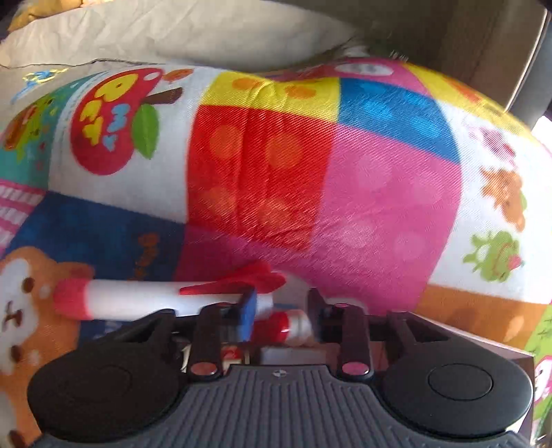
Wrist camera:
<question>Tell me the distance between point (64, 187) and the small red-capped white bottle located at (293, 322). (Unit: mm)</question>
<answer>~265 mm</answer>
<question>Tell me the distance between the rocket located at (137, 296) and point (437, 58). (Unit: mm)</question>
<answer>~822 mm</answer>
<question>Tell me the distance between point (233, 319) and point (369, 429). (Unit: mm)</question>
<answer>~67 mm</answer>
